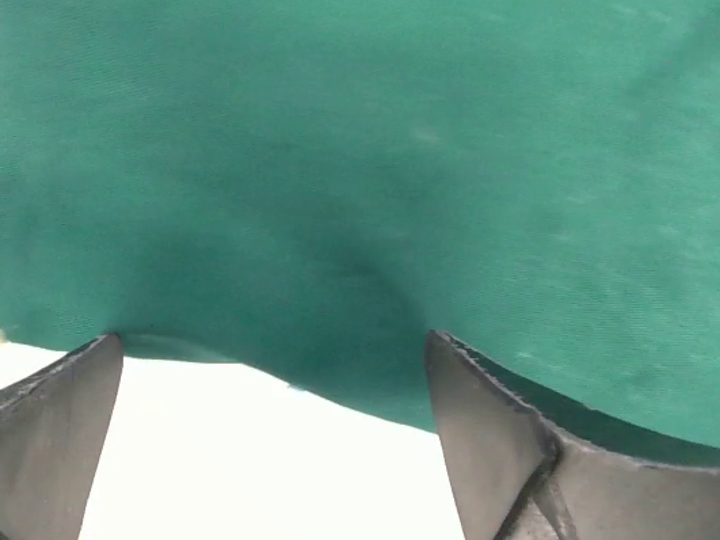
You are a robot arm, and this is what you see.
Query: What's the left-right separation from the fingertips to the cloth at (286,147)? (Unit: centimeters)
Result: 0.4 right
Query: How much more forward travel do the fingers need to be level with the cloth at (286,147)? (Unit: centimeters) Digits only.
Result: 3.9
